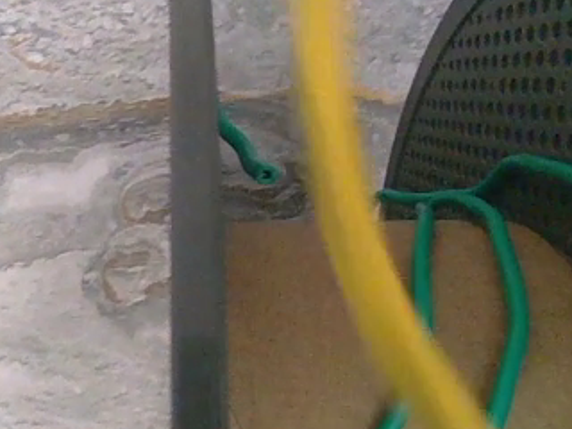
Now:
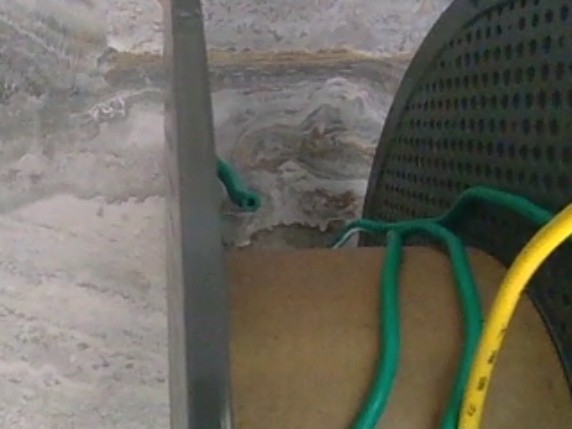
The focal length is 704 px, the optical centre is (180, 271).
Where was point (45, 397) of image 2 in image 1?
out of view
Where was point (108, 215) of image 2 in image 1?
out of view
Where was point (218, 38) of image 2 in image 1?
[88, 92]
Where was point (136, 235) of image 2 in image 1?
[27, 300]
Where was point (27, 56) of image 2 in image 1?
out of view
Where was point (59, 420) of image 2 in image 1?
out of view
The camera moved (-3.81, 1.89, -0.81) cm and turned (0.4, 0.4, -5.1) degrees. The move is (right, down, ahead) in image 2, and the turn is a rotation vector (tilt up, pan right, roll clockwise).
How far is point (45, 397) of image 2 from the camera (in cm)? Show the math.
In image 1: out of view, so can't triangulate
Depth ≈ 25.0 cm
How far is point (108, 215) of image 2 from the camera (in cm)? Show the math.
In image 1: out of view, so can't triangulate
Depth ≈ 23.8 cm
